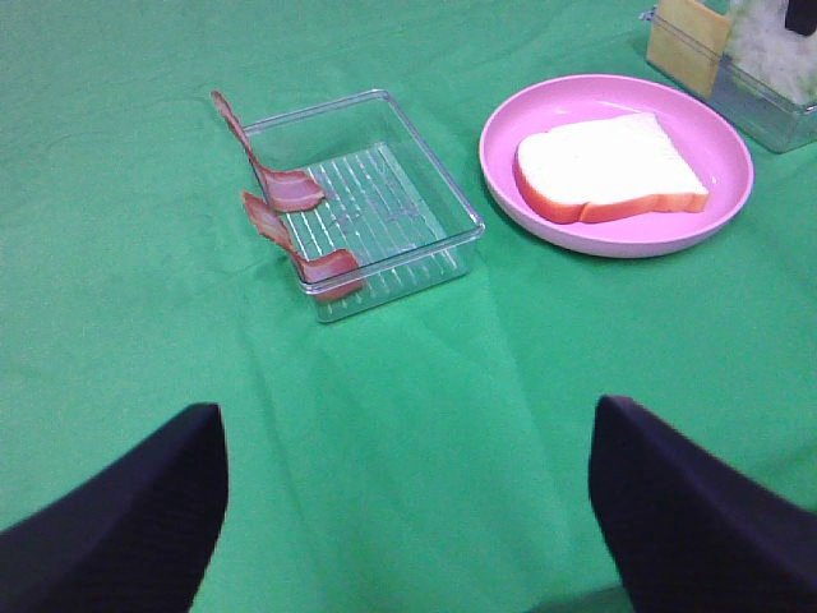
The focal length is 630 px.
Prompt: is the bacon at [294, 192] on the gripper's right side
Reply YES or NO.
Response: NO

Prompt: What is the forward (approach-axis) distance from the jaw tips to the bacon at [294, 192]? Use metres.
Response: Around 0.420 m to go.

